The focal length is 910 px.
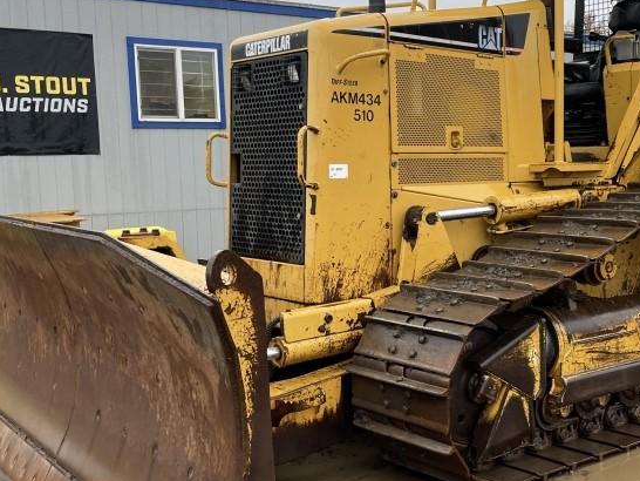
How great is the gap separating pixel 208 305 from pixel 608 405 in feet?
9.74

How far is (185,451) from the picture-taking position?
3599 millimetres

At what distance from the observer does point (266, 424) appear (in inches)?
129

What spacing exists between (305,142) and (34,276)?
156 centimetres

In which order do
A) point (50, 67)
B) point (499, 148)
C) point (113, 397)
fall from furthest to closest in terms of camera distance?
1. point (50, 67)
2. point (499, 148)
3. point (113, 397)

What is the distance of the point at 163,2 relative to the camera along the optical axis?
41.9ft

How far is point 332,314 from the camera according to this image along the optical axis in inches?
178

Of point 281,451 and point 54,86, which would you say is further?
point 54,86

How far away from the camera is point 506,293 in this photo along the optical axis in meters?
4.29

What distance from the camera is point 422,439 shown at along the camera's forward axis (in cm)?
419

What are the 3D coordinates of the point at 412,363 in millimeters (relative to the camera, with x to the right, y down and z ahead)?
(422, 561, 4136)

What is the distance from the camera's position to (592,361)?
483 centimetres

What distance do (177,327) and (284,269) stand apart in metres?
1.51

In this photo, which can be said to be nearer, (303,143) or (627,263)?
(303,143)

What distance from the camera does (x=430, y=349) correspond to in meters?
4.12

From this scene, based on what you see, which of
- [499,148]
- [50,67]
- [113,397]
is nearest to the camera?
[113,397]

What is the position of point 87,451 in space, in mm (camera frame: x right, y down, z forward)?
(-1078, 983, 4357)

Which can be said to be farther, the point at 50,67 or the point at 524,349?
the point at 50,67

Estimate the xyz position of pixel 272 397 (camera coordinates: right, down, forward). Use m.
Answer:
(-0.21, 0.72, 4.20)

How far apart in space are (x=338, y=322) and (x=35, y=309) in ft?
5.62

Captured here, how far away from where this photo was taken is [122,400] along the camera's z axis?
4178 mm

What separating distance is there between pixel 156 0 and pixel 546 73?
8.41 metres

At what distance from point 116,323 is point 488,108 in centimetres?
249
